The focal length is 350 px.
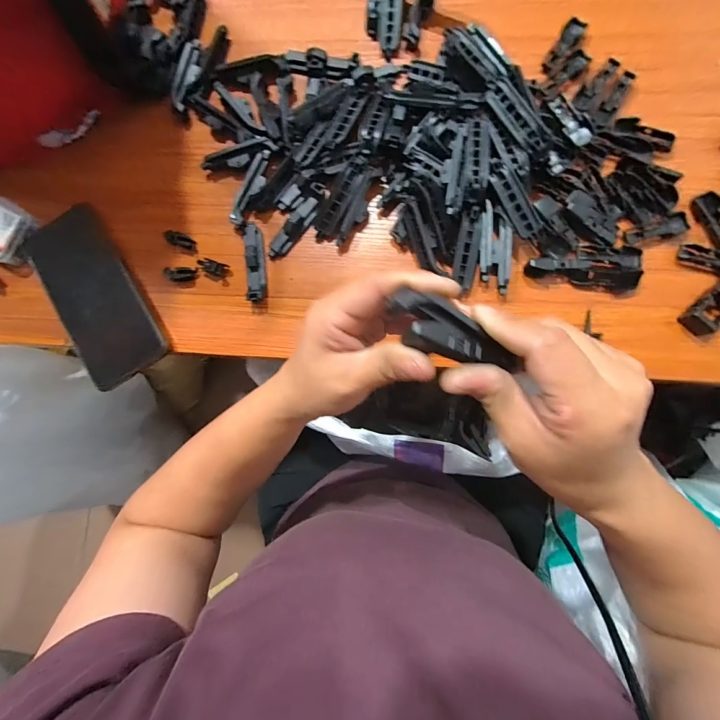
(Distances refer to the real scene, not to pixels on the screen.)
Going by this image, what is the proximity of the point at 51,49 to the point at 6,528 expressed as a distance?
1.33 metres

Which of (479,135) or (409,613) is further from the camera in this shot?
(479,135)

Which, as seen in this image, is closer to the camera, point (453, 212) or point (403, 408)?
point (453, 212)

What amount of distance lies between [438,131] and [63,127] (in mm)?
361

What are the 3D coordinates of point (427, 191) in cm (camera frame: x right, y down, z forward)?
(5.4, -13.5, 28.4)

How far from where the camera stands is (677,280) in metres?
0.29

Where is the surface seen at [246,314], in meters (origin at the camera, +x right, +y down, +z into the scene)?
(-0.104, -0.042, 0.327)

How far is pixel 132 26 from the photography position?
13.37 inches

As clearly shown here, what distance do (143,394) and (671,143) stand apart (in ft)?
2.87

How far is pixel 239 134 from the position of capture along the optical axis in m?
0.32

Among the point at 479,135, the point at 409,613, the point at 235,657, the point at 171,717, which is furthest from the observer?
the point at 479,135

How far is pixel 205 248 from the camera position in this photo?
33.4 centimetres

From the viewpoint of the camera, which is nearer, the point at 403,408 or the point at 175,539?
the point at 175,539

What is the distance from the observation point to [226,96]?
12.95 inches

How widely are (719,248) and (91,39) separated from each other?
53.0 cm

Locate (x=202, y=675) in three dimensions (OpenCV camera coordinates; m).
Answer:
(-0.070, 0.141, 0.158)

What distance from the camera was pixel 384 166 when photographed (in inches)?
12.45

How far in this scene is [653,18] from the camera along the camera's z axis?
1.076ft

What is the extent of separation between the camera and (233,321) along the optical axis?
0.33 metres

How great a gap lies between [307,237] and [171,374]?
66.0cm

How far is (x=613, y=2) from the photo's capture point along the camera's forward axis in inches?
13.05

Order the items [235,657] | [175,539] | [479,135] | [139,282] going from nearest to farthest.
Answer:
[235,657] → [175,539] → [479,135] → [139,282]

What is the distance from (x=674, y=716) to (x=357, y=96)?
0.49 metres
